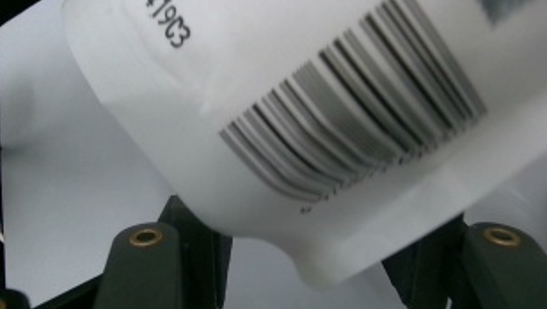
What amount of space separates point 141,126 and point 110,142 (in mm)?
172

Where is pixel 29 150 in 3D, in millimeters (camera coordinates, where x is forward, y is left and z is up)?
(244, 156, 3)

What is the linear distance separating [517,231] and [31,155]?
26.0 centimetres

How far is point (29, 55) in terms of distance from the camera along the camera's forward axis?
12.68 inches

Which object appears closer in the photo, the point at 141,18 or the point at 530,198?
the point at 141,18

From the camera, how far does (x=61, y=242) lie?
188 mm

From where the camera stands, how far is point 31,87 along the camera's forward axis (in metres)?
0.290

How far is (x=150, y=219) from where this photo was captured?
0.584 ft

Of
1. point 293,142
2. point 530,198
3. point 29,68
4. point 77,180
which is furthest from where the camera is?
point 29,68

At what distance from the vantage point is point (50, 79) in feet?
0.943

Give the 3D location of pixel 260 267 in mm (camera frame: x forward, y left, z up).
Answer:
(147, 5, -43)

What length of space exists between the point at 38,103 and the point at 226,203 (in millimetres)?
270

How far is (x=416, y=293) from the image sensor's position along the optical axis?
77 millimetres

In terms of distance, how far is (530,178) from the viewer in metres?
0.133

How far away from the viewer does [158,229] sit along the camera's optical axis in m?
0.074

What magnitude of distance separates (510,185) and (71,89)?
26.7 cm

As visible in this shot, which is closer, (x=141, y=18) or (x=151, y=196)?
(x=141, y=18)

